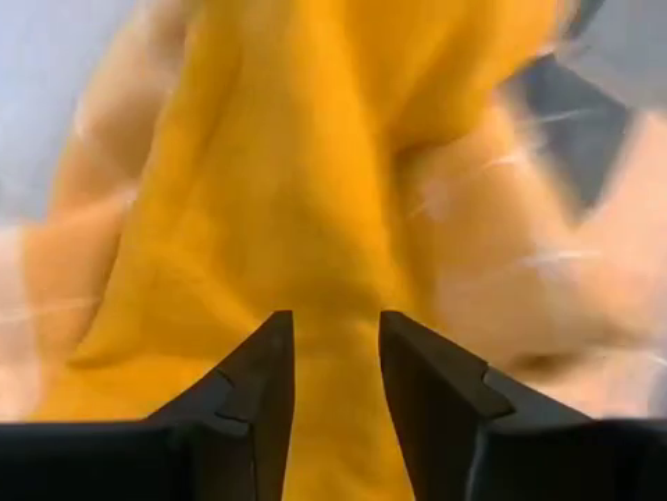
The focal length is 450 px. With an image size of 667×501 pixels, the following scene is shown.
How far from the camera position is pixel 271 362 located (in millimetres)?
76

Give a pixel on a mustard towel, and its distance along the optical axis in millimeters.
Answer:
(306, 153), 155 millimeters

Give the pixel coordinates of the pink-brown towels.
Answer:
(570, 251)

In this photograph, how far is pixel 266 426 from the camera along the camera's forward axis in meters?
0.065

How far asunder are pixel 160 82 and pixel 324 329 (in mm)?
110

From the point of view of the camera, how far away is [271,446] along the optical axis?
7.1 cm

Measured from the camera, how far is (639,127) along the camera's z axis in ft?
0.983

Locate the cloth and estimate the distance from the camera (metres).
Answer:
[332, 279], 0.162 metres

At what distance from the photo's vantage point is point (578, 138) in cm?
28.6

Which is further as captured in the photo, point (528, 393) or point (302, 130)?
point (302, 130)

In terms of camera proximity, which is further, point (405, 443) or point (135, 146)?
point (135, 146)

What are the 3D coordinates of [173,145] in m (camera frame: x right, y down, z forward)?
(-0.055, -0.036, 0.150)

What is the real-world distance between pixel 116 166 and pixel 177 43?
0.051 m

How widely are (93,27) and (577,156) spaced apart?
0.280m

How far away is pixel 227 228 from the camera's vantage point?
0.161m

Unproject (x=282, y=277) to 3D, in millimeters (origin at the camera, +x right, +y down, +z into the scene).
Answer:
(-18, 10, 161)

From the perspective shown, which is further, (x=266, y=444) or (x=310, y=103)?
(x=310, y=103)

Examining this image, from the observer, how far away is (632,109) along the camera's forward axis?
0.981 ft

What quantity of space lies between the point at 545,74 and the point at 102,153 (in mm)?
252

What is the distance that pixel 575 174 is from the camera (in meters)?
0.284
